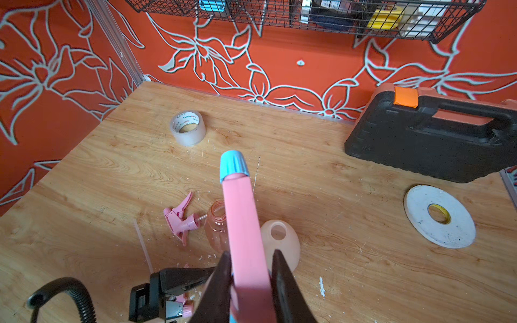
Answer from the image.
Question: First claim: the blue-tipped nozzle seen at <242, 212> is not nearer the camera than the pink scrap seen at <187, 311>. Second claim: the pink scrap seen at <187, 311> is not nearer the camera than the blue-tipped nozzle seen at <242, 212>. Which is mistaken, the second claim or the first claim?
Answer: the first claim

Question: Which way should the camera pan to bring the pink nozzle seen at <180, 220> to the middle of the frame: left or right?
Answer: left

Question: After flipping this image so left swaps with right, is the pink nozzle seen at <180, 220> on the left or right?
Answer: right

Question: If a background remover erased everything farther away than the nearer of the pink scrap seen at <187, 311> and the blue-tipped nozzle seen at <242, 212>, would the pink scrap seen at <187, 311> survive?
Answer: no

